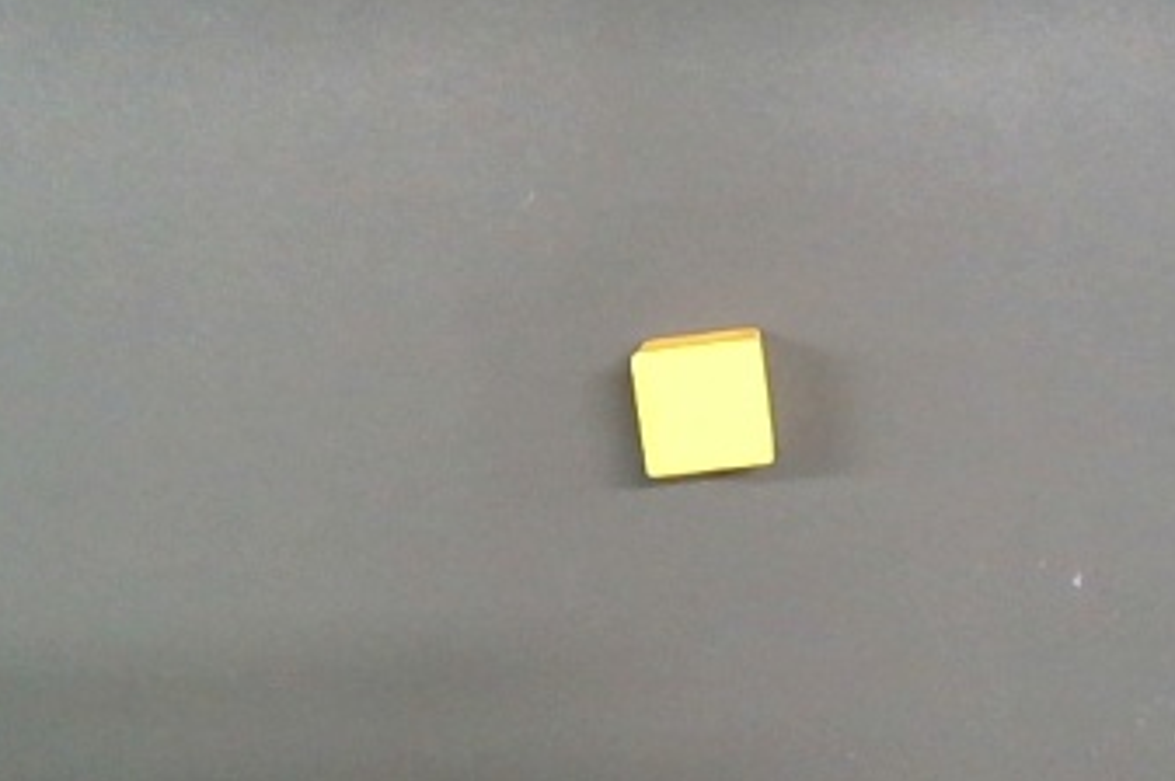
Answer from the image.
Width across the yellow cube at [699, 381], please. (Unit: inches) Just about 2 in.
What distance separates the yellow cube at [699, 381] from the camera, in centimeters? Around 52 cm.
